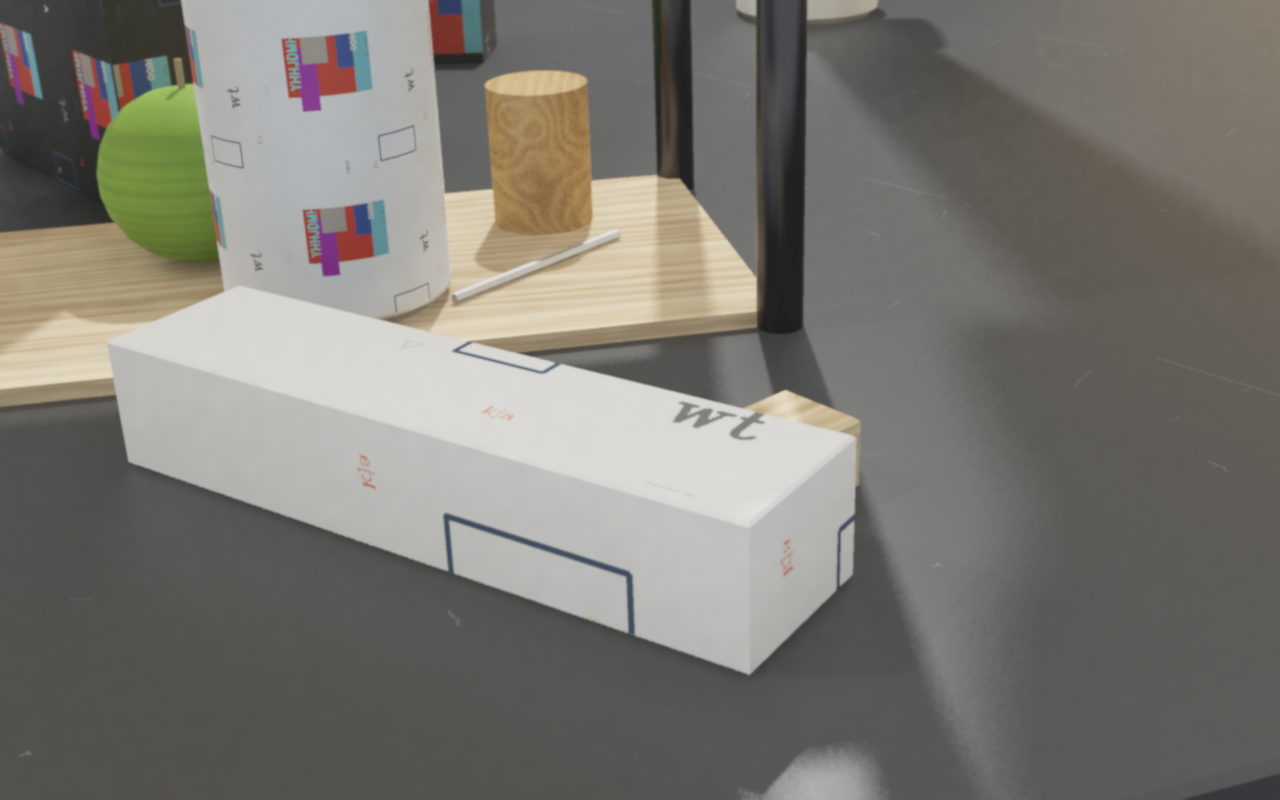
- which is nearer, the cylinder located at (540, 152) or the box located at (500, 467)
(A) the cylinder
(B) the box
- (B)
- Estimate depth: the surface at (609, 331).
(A) 30.1 cm
(B) 50.4 cm
(C) 84.6 cm
- (B)
- From where the camera sits, does the surface at (431, 534) lie nearer than the surface at (215, 168)?
(A) Yes
(B) No
- (A)
- how far away is the surface at (89, 148) from the camera in this shot
(A) 125.7 cm
(B) 64.6 cm
(C) 244.6 cm
- (B)
